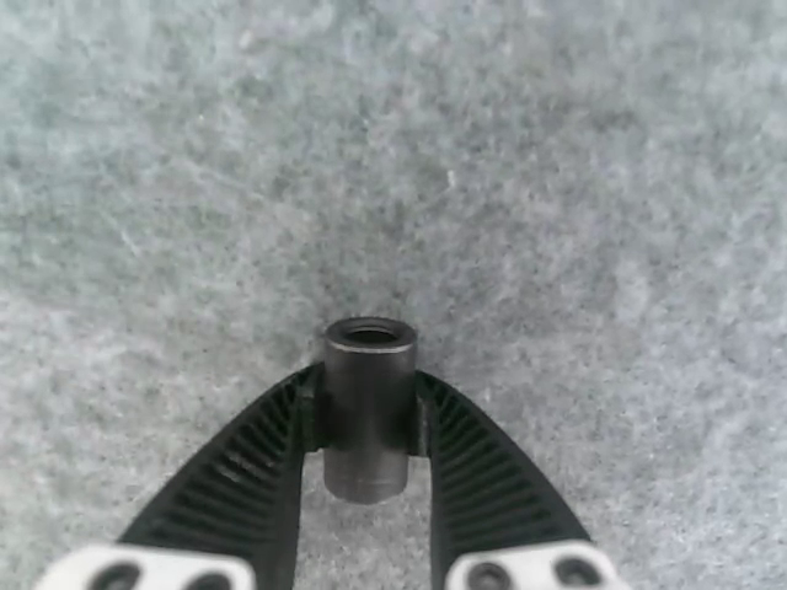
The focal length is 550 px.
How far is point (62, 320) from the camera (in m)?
0.119
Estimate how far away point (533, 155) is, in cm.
11.6
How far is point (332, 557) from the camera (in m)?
0.135
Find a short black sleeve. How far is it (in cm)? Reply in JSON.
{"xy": [368, 357], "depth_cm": 10.6}
